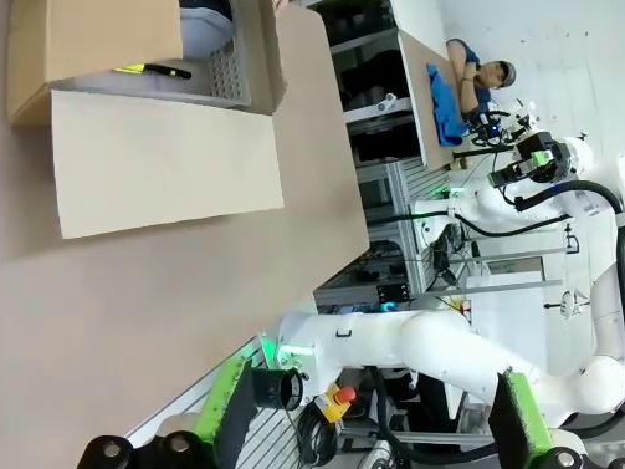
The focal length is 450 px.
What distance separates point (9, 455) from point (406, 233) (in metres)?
1.628

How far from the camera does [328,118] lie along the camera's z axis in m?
0.993

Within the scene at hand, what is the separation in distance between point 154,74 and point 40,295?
329 mm

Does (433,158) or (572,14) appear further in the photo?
(572,14)

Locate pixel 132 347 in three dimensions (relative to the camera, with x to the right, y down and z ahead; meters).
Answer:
(-0.216, 0.131, 0.495)

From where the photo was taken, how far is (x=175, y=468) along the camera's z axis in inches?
3.46

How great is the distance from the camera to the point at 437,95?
1848 millimetres

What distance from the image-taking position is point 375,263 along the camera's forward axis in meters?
2.241

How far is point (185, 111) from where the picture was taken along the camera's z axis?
476mm

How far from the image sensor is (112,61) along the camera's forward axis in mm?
369

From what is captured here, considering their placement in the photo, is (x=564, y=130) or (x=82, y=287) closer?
(x=82, y=287)

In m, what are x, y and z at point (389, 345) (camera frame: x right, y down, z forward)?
(0.146, 0.211, 0.833)

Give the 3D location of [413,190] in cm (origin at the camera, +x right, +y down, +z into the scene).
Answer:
(42.9, -18.9, 189.3)

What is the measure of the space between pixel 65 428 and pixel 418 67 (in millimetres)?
1774

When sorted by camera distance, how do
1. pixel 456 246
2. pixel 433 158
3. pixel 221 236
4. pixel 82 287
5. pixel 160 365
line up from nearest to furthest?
pixel 82 287, pixel 160 365, pixel 221 236, pixel 433 158, pixel 456 246

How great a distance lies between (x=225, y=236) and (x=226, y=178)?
0.159 meters

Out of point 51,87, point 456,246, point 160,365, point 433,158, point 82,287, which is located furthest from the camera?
point 456,246

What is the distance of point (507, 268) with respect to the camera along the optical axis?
225.9cm

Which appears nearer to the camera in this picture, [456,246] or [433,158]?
[433,158]

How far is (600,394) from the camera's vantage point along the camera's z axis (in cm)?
58.9

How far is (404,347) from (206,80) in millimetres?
556

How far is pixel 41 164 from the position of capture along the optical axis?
1.384 feet

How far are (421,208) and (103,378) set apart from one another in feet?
5.294
